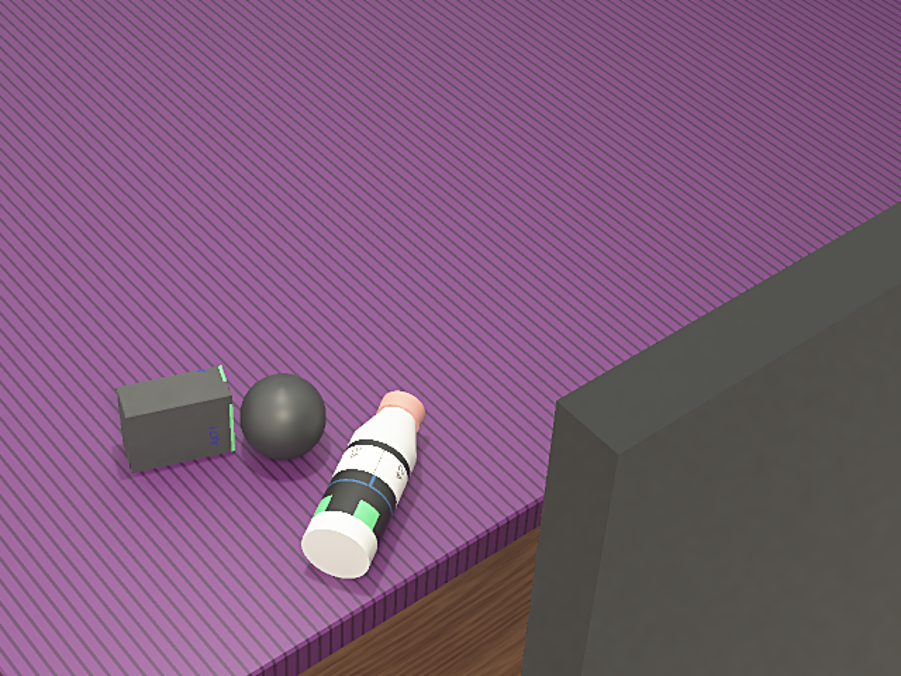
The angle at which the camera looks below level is 44 deg.
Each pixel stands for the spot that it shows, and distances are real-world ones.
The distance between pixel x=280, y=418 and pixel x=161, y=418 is 7.6 centimetres.
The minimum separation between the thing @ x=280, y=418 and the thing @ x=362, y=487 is 1.9 centimetres.
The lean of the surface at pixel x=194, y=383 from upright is 90 deg.
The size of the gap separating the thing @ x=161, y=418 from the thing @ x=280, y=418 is 0.4 centimetres.
